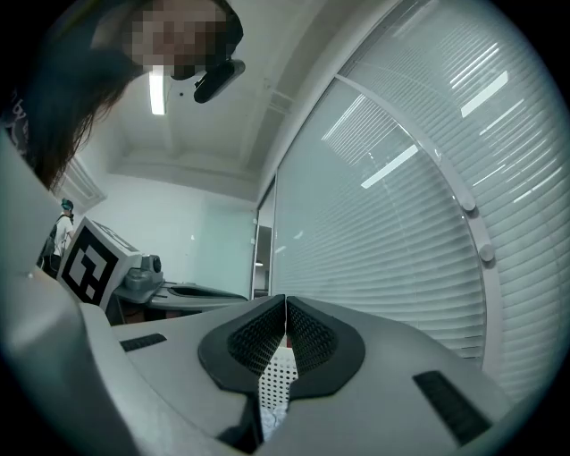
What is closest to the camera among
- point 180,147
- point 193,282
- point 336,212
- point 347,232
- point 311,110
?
point 347,232

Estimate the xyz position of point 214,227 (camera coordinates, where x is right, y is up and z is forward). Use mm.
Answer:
(-1014, 5, 1825)

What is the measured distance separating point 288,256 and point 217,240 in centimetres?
133.8

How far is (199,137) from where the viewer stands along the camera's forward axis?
198.4cm

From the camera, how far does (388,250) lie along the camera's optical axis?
1.000 feet

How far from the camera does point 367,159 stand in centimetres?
40.5

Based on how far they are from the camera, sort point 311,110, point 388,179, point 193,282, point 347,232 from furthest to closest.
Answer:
point 193,282 > point 311,110 > point 347,232 > point 388,179

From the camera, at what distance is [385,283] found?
0.290 m

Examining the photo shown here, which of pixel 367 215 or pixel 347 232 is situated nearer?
pixel 367 215

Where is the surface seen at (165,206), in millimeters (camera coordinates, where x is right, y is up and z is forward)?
(-1807, 314, 1644)

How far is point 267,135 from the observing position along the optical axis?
2102 mm

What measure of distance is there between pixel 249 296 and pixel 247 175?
216.6 centimetres

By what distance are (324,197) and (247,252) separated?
60.37 inches

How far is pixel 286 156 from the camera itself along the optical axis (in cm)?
127.4

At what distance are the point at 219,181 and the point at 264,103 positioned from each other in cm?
148.7

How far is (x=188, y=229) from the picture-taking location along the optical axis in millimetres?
1664

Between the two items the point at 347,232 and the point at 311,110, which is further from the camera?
the point at 311,110

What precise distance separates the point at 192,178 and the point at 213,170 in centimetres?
41.5

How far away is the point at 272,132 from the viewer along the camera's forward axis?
2.053 metres

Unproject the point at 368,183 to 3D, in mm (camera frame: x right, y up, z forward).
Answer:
(280, 148, 397)

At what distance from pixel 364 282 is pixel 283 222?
2.392 feet

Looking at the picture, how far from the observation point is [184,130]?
1784 millimetres

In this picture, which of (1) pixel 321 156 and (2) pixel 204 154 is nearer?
(1) pixel 321 156
